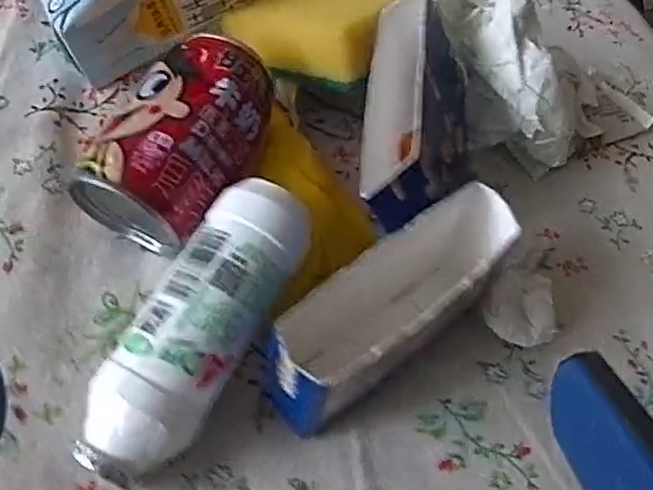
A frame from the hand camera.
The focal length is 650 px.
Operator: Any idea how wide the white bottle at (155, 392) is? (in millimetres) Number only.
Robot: 36
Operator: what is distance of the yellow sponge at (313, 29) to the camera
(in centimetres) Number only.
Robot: 27.0
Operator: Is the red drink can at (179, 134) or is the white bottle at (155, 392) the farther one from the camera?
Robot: red drink can
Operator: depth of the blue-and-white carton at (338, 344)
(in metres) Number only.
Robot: 0.182
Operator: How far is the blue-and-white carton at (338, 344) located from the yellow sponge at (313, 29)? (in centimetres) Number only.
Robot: 14.1
